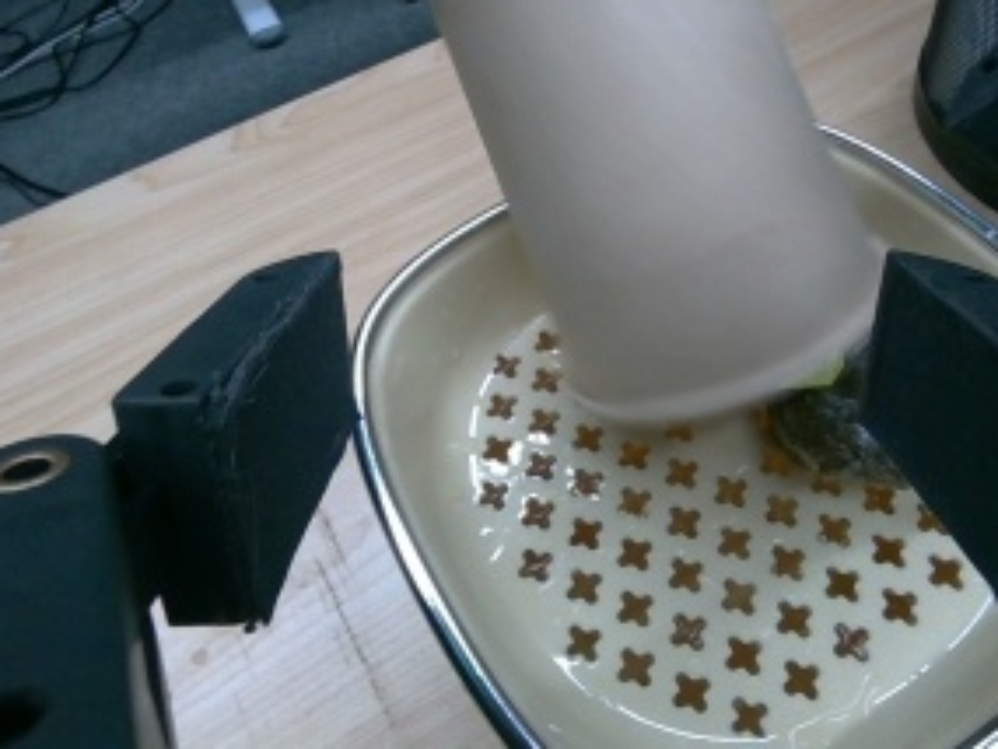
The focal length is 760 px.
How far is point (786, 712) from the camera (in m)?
0.141
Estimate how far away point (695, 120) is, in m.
0.128
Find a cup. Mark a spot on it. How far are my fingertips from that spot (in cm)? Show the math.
Where the fingertips would meet: at (597, 296), depth ≈ 10.8 cm
Cup: at (702, 250), depth ≈ 13.0 cm
Ahead = object depth − fingertip depth = 13.0 − 10.8 = 2.2 cm
Right of the fingertips ≈ 1.9 cm
Down from the fingertips ≈ -0.9 cm
Total distance = √(ahead² + right² + down²) = √(2.2² + 1.9² + (-0.9)²) = 3.0 cm
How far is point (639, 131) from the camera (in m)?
0.128
